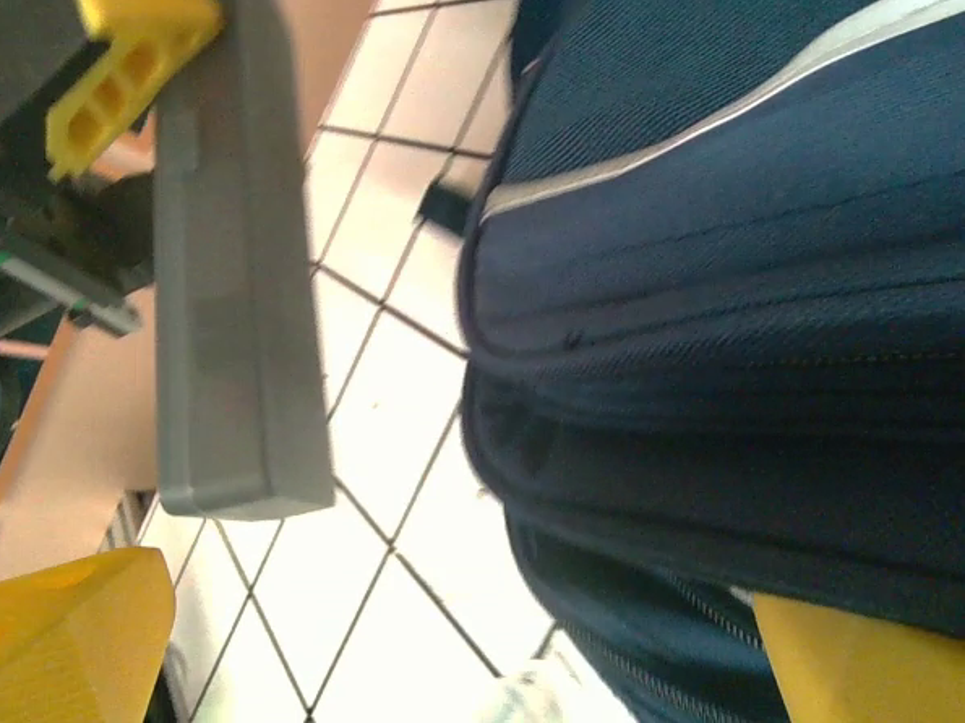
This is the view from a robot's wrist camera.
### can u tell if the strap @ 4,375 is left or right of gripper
left

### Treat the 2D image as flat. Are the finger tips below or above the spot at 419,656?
above

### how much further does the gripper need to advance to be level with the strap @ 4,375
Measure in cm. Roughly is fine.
12

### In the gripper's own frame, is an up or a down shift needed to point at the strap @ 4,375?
down

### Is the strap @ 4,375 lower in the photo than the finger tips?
no

